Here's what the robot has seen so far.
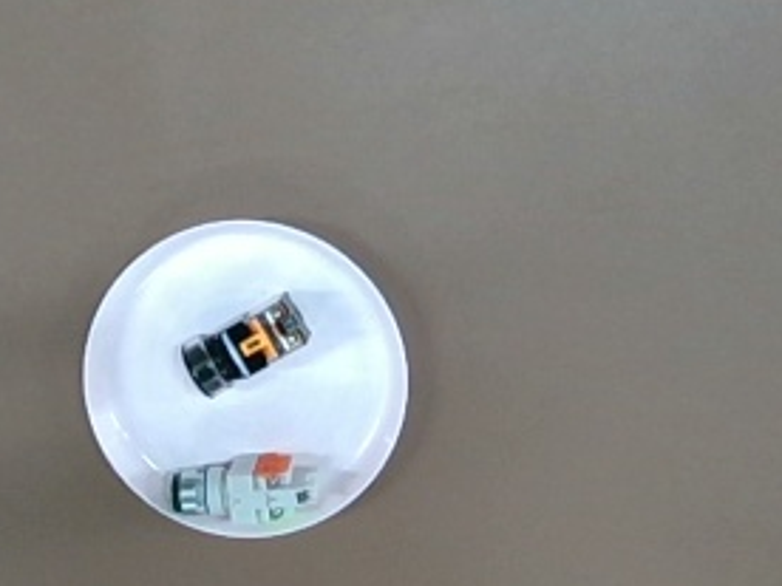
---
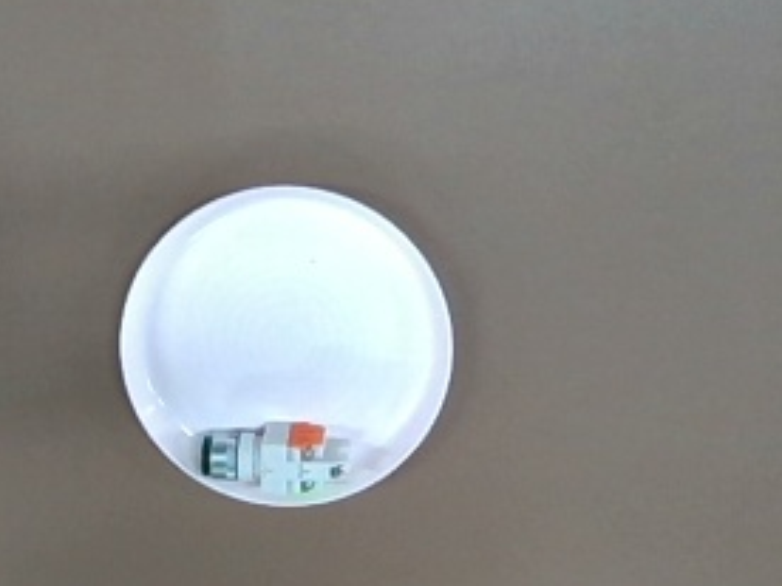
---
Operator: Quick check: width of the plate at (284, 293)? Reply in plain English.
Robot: The plate at (284, 293): about 0.185 m.
